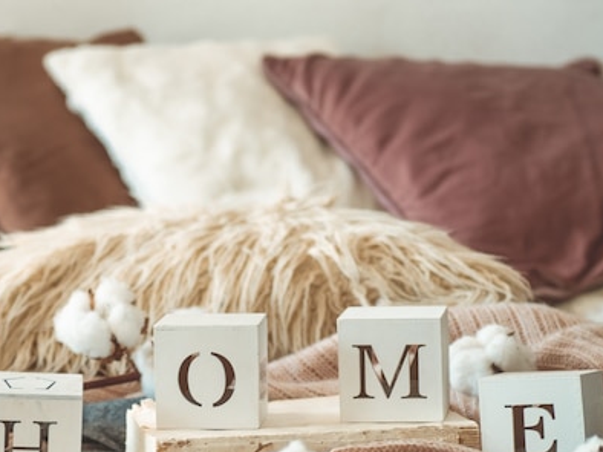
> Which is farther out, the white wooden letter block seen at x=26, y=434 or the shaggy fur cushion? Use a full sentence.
Ranking the white wooden letter block seen at x=26, y=434 and the shaggy fur cushion by depth, the farther comes out as the shaggy fur cushion.
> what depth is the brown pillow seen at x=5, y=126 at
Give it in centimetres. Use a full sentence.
The distance between the lens and the brown pillow seen at x=5, y=126 is 204 centimeters.
